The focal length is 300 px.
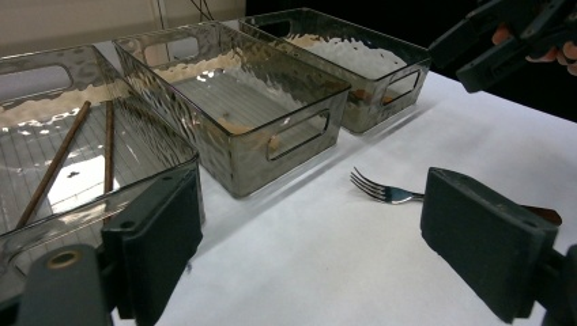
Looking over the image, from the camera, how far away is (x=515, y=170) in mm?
343

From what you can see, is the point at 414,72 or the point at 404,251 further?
the point at 414,72

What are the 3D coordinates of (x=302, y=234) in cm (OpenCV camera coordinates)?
(1.2, 6.2, 25.7)

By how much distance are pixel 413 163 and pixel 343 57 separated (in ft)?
0.863

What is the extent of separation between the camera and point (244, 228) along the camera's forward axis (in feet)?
0.844

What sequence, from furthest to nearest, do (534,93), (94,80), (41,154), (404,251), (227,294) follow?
1. (534,93)
2. (94,80)
3. (41,154)
4. (404,251)
5. (227,294)

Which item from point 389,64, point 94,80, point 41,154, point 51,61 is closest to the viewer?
point 41,154

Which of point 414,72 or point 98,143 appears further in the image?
point 414,72

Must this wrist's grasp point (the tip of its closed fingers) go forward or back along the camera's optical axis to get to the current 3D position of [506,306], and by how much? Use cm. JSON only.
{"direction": "back", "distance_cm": 4.5}

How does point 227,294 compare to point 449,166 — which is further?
point 449,166

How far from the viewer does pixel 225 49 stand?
0.459 metres

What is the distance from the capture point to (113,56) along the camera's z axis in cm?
41.9

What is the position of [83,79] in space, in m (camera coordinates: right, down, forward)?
(-0.251, -0.103, 0.358)

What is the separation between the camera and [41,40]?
627mm

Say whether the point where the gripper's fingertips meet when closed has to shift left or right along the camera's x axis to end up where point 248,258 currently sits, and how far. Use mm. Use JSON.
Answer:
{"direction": "left", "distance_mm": 42}

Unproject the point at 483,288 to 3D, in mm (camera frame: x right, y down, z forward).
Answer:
(49, 32, 74)

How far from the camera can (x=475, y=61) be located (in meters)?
0.217

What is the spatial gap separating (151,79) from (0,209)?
0.573ft

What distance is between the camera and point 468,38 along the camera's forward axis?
270mm

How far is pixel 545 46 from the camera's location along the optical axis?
19.8 centimetres

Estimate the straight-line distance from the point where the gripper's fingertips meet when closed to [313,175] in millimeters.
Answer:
200

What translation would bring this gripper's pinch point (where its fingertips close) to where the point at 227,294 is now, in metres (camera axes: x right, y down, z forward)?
(-0.054, 0.088, 0.100)

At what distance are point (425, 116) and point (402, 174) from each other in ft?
0.473

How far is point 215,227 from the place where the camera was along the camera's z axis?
0.256 meters

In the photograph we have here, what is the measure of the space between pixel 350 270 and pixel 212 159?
156mm

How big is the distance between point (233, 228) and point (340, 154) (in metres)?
0.155

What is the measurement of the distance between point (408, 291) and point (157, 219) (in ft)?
0.703
